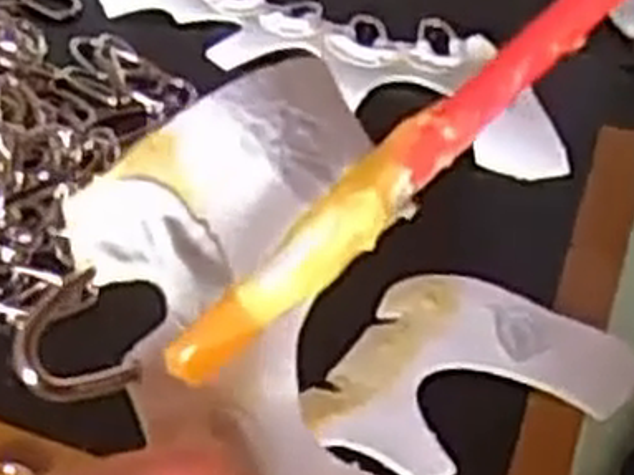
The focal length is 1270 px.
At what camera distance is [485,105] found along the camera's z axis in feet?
0.61

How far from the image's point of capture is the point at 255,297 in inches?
7.17

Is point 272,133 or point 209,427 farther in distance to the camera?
point 272,133

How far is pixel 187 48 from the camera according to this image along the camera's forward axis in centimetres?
57.6

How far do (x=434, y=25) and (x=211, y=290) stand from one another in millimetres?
411

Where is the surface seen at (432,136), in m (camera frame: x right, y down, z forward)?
(0.017, -0.015, 0.184)

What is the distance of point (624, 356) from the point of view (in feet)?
1.49

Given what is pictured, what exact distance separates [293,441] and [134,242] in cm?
4.4

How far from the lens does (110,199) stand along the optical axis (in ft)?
0.64

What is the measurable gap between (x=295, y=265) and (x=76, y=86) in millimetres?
377

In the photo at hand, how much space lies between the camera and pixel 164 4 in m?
0.59

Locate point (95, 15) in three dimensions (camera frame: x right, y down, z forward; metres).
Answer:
(-0.103, -0.103, 0.584)

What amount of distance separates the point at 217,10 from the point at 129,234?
1.346ft

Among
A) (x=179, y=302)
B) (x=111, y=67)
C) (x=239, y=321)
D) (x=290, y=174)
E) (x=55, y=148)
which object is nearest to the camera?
(x=239, y=321)

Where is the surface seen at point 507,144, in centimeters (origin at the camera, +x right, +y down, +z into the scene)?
(8.1, -3.9, 54.1)

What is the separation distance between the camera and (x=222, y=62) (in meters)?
0.57

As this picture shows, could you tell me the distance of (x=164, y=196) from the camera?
8.08 inches

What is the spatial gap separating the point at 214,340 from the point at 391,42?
422 millimetres

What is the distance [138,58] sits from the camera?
1.808 feet

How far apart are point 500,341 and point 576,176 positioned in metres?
0.12

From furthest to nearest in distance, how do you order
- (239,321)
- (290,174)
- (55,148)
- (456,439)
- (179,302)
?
(55,148) → (456,439) → (290,174) → (179,302) → (239,321)

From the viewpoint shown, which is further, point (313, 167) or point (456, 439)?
point (456, 439)

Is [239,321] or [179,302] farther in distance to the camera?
[179,302]
